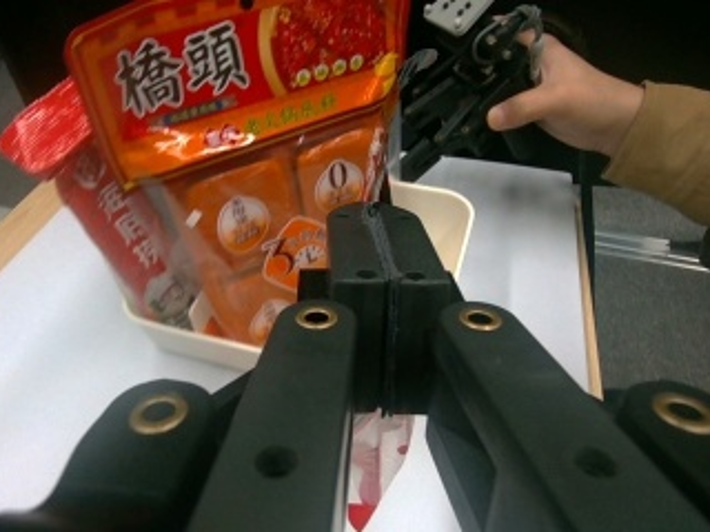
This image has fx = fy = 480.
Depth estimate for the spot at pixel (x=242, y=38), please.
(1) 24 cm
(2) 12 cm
(1)
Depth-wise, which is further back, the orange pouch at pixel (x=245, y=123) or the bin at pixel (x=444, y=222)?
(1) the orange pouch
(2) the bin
(2)
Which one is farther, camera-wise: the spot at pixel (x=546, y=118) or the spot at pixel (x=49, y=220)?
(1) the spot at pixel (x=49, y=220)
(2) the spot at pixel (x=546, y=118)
(1)
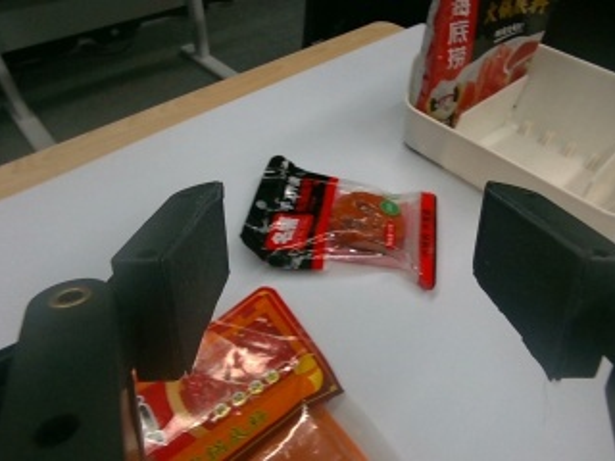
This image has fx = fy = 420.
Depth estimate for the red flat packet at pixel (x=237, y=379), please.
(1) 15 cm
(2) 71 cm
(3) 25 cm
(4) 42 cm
(3)
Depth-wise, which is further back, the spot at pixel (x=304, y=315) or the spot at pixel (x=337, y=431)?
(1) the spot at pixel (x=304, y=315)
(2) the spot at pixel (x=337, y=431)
(1)
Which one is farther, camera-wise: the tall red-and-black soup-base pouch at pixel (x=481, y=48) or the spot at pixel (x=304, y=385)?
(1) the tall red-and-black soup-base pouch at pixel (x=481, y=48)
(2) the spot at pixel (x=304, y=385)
(1)
